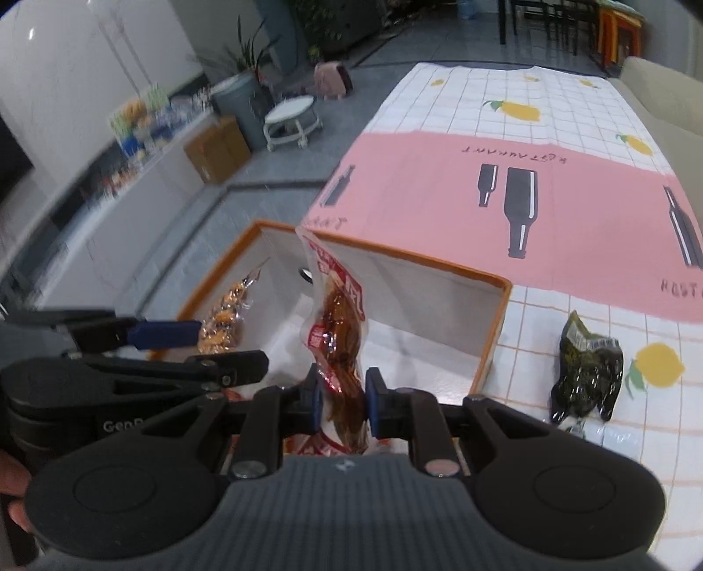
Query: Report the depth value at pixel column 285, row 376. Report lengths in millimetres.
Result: about 312 millimetres
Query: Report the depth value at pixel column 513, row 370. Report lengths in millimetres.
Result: about 255 millimetres
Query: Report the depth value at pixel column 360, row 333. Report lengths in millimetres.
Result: about 143 millimetres
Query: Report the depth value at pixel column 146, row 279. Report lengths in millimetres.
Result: about 1201 millimetres
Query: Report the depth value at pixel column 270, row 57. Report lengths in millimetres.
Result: about 1986 millimetres
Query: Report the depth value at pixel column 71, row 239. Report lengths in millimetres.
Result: about 1076 millimetres
